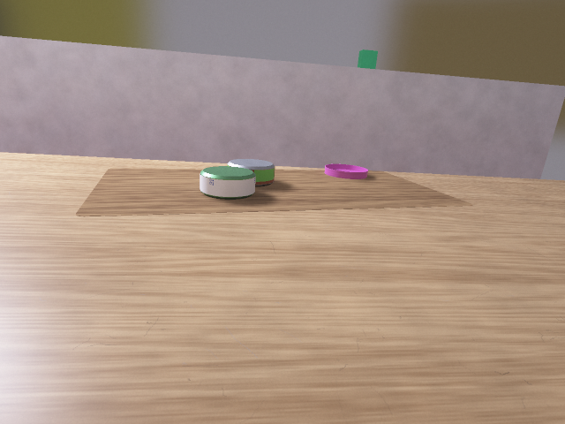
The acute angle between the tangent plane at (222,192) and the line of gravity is 1 degree.
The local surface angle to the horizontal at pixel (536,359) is 0 degrees.
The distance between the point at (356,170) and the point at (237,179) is 0.376 metres.
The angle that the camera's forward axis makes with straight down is 72 degrees.
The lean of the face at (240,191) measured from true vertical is 0 degrees.
